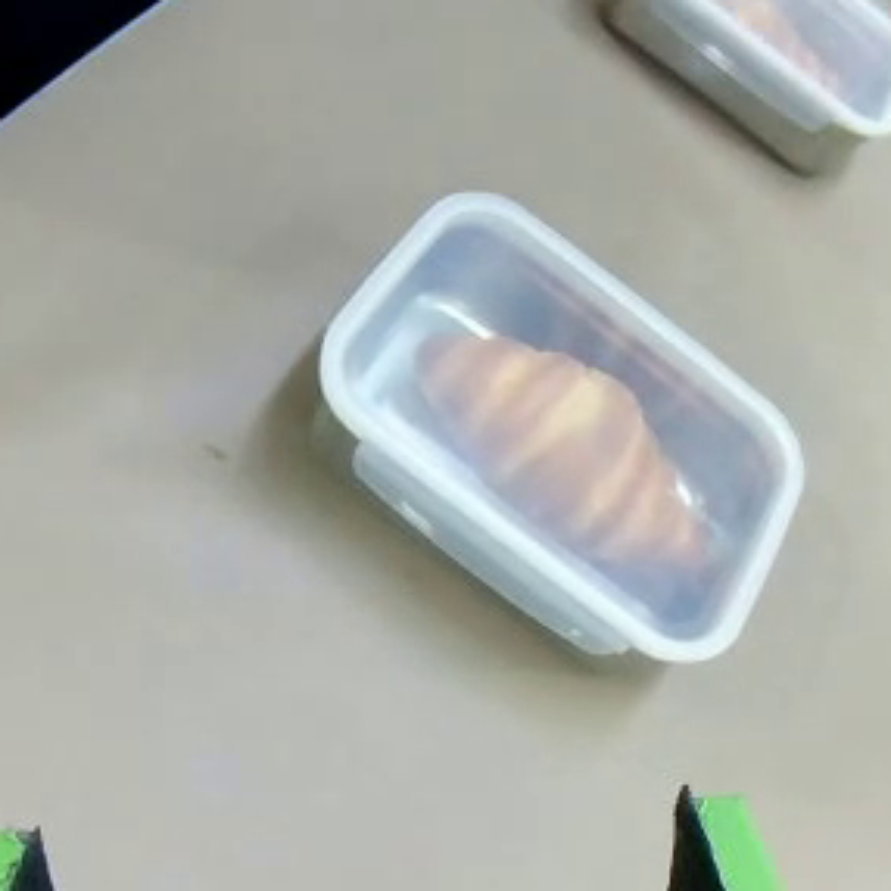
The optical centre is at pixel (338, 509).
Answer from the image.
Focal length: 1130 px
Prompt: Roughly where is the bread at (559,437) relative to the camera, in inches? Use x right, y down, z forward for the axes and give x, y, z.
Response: (3.4, -1.1, 17.3)

